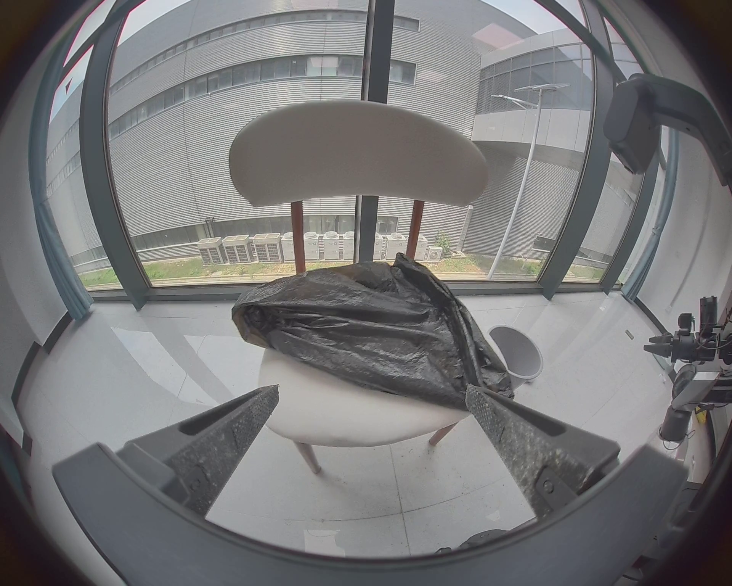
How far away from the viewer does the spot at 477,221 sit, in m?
About 0.924 m from the camera.
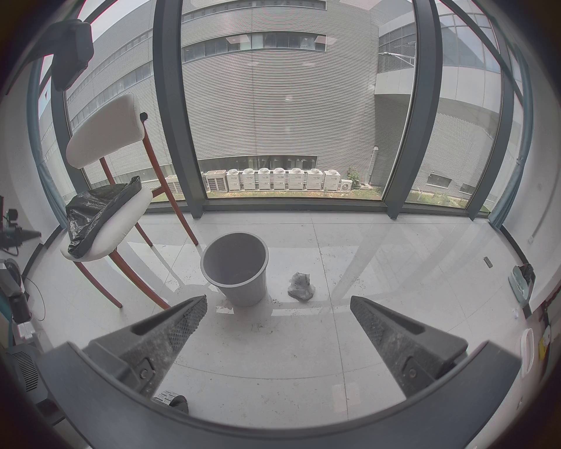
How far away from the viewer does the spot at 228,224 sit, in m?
About 0.926 m from the camera.
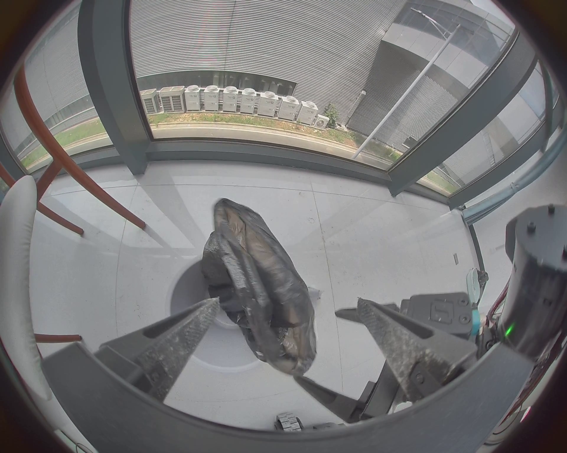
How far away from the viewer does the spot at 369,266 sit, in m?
About 0.645 m from the camera.
